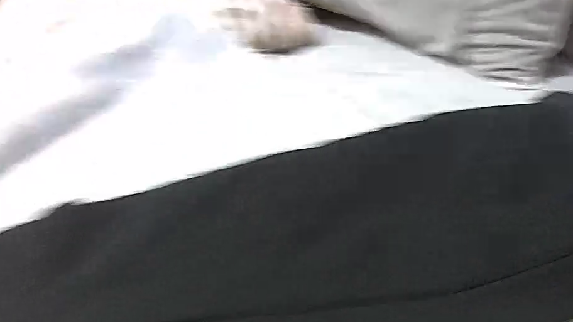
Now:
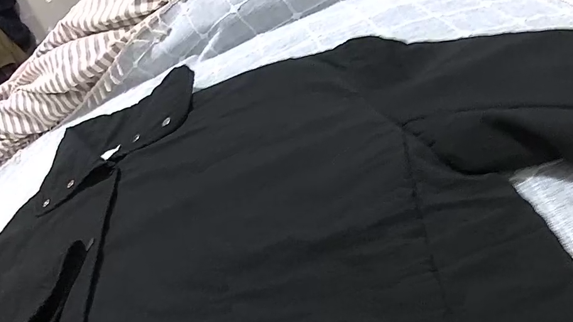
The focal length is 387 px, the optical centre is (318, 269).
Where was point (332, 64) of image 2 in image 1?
[21, 248]
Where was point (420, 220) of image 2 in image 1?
out of view
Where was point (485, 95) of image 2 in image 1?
[109, 315]
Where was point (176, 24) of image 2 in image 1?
out of view
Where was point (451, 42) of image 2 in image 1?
[130, 204]
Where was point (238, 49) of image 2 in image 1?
out of view
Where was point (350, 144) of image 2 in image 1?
out of view
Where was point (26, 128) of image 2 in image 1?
out of view
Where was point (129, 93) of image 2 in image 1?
out of view
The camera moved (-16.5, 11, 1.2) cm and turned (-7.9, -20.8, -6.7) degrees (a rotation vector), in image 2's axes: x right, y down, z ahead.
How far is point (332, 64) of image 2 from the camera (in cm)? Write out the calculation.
Same point in image 1: (21, 248)
Lens distortion: too large to triangulate
Depth by eye ≈ 33.6 cm
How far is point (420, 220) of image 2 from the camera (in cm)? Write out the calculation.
Same point in image 1: out of view, so can't triangulate
Depth by eye ≈ 20.1 cm
